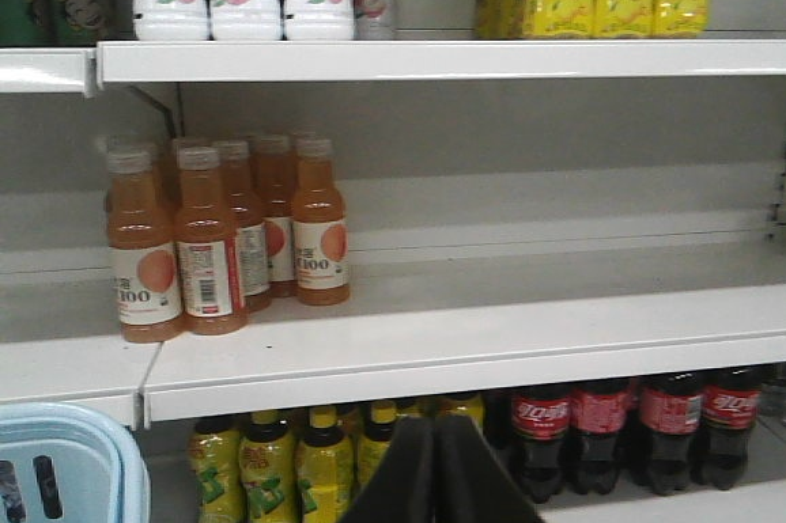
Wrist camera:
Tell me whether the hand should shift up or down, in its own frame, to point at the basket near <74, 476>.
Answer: down
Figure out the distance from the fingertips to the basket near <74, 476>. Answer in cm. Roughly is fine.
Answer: 28
